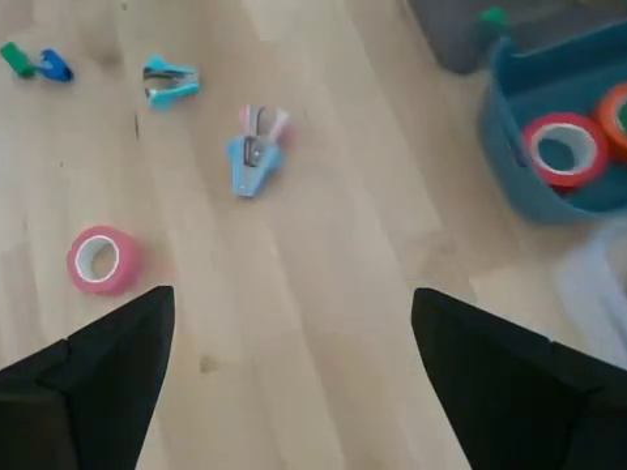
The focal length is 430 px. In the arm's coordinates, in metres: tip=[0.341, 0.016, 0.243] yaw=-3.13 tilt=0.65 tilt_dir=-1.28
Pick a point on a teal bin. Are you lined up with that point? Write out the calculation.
Teal bin: at (521, 196)
Going straight down, the gripper lands at: (334, 334)
Gap right in the picture ≈ 0.145 m
Gap up in the picture ≈ 0.099 m
Picture right, in the arm's axes = (cos(yaw), sin(yaw)) = (cos(-3.13), sin(-3.13)) = (-1.000, -0.012)
Picture up, in the arm's axes = (-sin(yaw), cos(yaw)) = (0.012, -1.000)
Move = gap right * picture right + gap up * picture up = 0.145 * (-1.000, -0.012) + 0.099 * (0.012, -1.000) = (-0.144, -0.101) m
Target = tip + move = (0.341, 0.016) + (-0.144, -0.101) = (0.197, -0.085) m
Length of the move = sqrt((-0.144)^2 + (-0.101)^2) = 0.176 m
Lined up (within 0.02 m)? 0.176 >= 0.02, so no
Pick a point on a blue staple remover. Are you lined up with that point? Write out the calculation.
Blue staple remover: at (259, 148)
Going straight down, the gripper lands at: (334, 334)
Gap right in the picture ≈ -0.059 m
Gap up in the picture ≈ 0.163 m
Picture right, in the arm's axes = (cos(yaw), sin(yaw)) = (cos(-3.13), sin(-3.13)) = (-1.000, -0.012)
Picture up, in the arm's axes = (-sin(yaw), cos(yaw)) = (0.012, -1.000)
Move = gap right * picture right + gap up * picture up = -0.059 * (-1.000, -0.012) + 0.163 * (0.012, -1.000) = (0.061, -0.162) m
Target = tip + move = (0.341, 0.016) + (0.061, -0.162) = (0.402, -0.146) m
Length of the move = sqrt(0.061^2 + (-0.162)^2) = 0.173 m
Lined up (within 0.02 m)? 0.173 >= 0.02, so no
